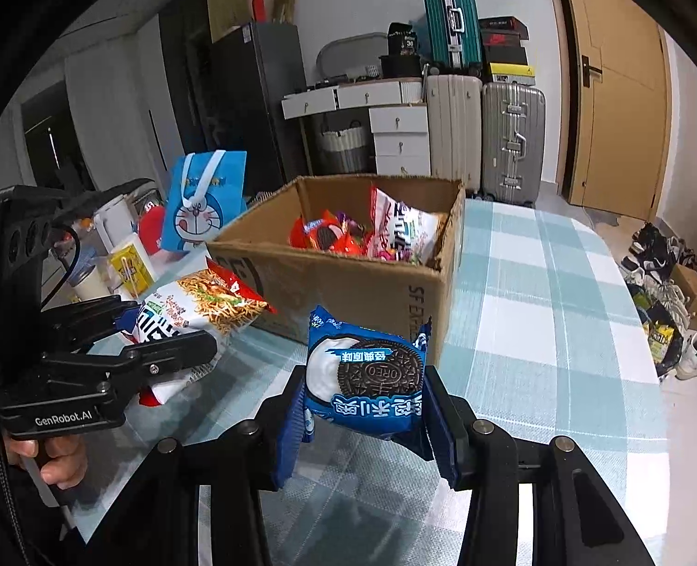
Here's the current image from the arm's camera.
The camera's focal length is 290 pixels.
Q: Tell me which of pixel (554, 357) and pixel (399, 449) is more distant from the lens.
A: pixel (554, 357)
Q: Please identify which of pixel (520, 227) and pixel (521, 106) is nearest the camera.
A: pixel (520, 227)
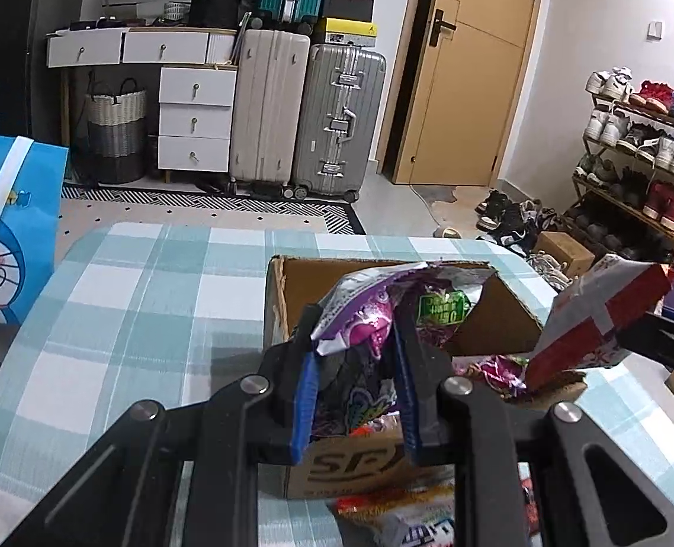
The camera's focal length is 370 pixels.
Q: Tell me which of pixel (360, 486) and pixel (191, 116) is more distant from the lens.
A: pixel (191, 116)
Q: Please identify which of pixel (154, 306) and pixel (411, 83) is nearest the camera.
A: pixel (154, 306)
